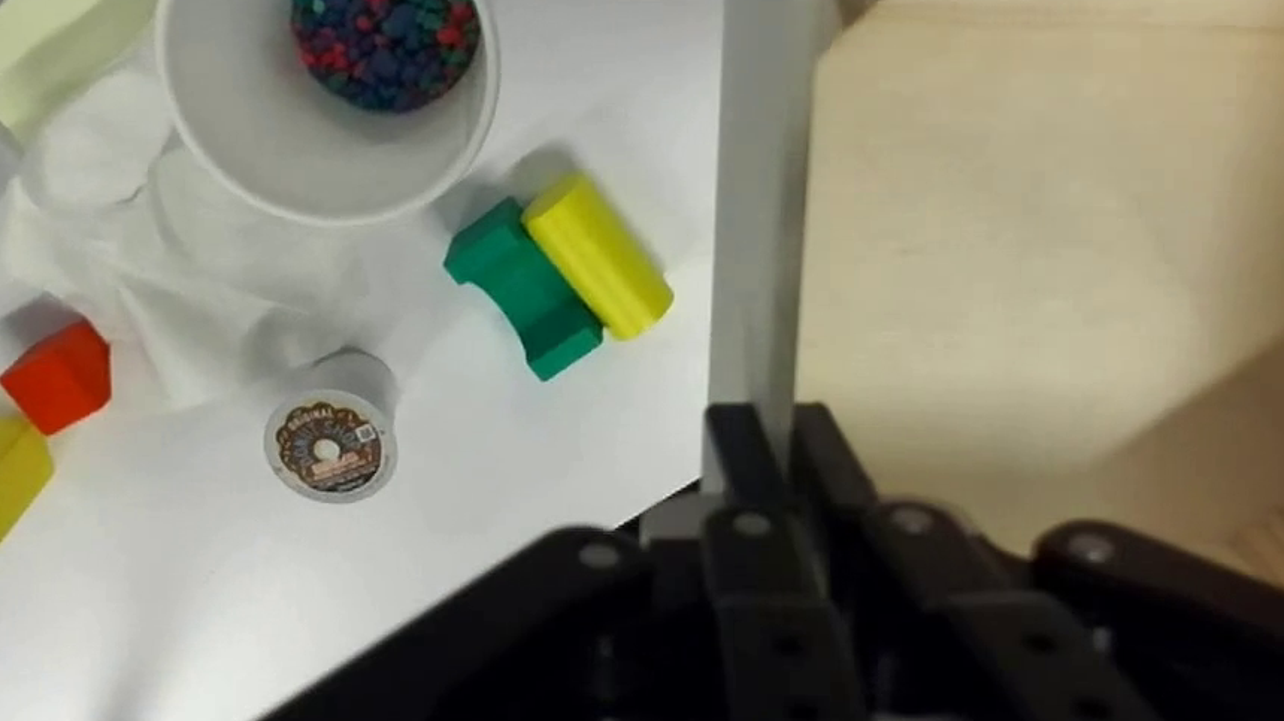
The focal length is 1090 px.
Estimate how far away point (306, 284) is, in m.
0.402
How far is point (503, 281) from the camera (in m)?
0.413
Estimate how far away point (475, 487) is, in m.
0.472
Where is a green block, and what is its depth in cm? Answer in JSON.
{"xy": [497, 261], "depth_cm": 40.7}
